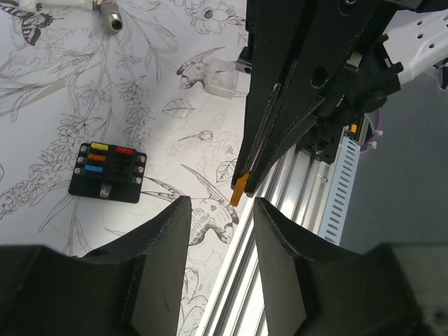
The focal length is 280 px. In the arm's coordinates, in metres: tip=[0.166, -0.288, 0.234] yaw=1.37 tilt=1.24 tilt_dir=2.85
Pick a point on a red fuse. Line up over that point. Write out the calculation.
Red fuse: at (123, 150)
Going straight down, the gripper lands at: (172, 240)
Offset right in the image ~ -0.071 m
Offset up in the image ~ 0.107 m
Image right, in the arm's axes = (cos(yaw), sin(yaw)) = (cos(1.37), sin(1.37)) = (0.199, 0.980)
Image up, in the arm's axes = (-sin(yaw), cos(yaw)) = (-0.980, 0.199)
Move = offset right * image right + offset up * image up = -0.071 * (0.199, 0.980) + 0.107 * (-0.980, 0.199) = (-0.119, -0.048) m
New position = tip + move = (0.166, -0.288) + (-0.119, -0.048) = (0.047, -0.336) m
Length of the move = sqrt((-0.119)**2 + (-0.048)**2) = 0.128 m
Already lined up (within 0.02 m)? 0.128 >= 0.02, so no
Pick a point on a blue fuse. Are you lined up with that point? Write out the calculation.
Blue fuse: at (91, 168)
Going straight down, the gripper lands at: (172, 240)
Offset right in the image ~ -0.105 m
Offset up in the image ~ 0.079 m
Image right, in the arm's axes = (cos(yaw), sin(yaw)) = (cos(1.37), sin(1.37)) = (0.199, 0.980)
Image up, in the arm's axes = (-sin(yaw), cos(yaw)) = (-0.980, 0.199)
Move = offset right * image right + offset up * image up = -0.105 * (0.199, 0.980) + 0.079 * (-0.980, 0.199) = (-0.098, -0.087) m
New position = tip + move = (0.166, -0.288) + (-0.098, -0.087) = (0.068, -0.375) m
Length of the move = sqrt((-0.098)**2 + (-0.087)**2) = 0.131 m
Lined up (within 0.02 m)? 0.131 >= 0.02, so no
